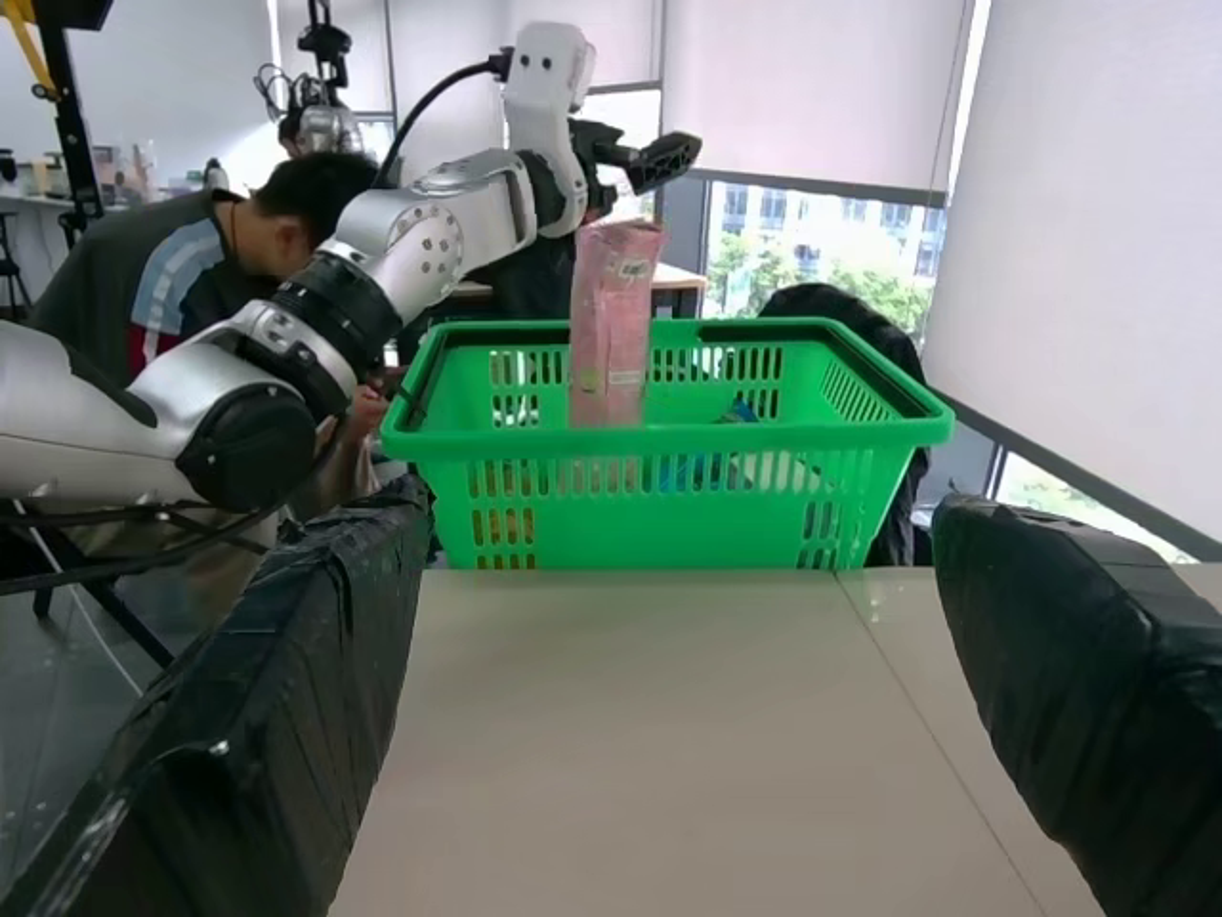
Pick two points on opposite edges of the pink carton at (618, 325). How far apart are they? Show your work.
Actual span ≈ 5.6 cm
Edge pixels: (571, 321), (647, 328)
Span in the image = √((647 - 571)² + (328 - 321)²) = 76 px
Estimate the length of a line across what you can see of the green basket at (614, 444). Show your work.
Actual span ≈ 37.0 cm
Edge pixels: (384, 444), (932, 444)
Span in the image = 932 - 384 = 548 px
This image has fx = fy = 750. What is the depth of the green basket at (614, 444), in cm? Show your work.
Distance = focal length · actual span / span in the image = 750 · 37.0 / 548 = 50.6 cm
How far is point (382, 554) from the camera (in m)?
0.080
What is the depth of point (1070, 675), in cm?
7.0
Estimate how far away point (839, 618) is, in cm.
52.5
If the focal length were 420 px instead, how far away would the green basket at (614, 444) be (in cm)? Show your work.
Distance = focal length · actual span / span in the image = 420 · 37.0 / 548 = 28.4 cm
